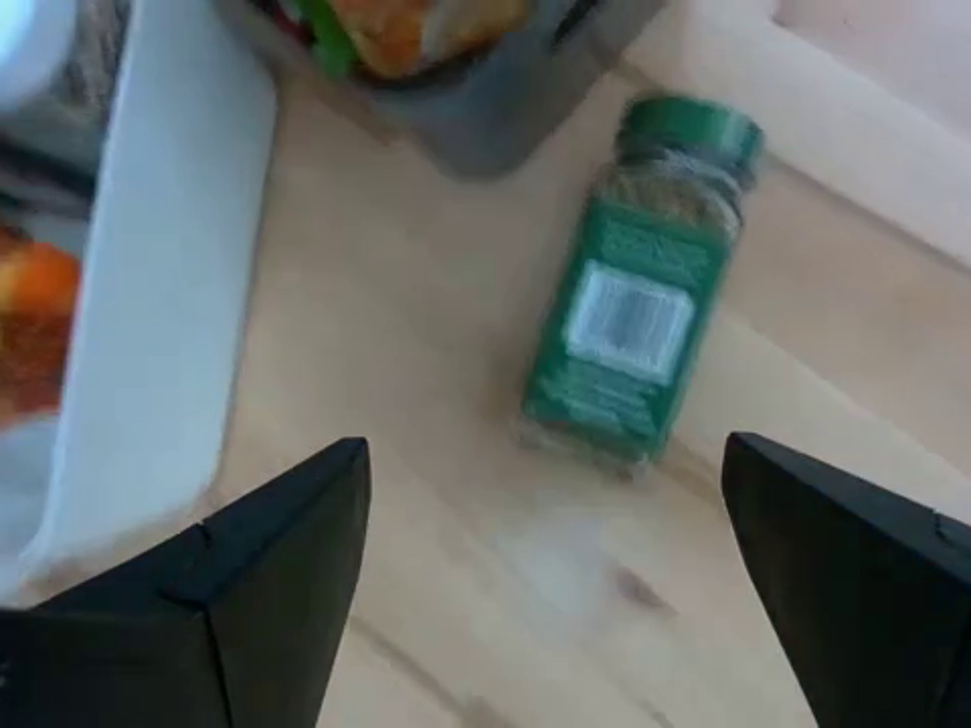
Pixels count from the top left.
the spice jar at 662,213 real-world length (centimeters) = 10.2
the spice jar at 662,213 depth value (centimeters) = 18.0
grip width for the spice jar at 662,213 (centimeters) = 4.0
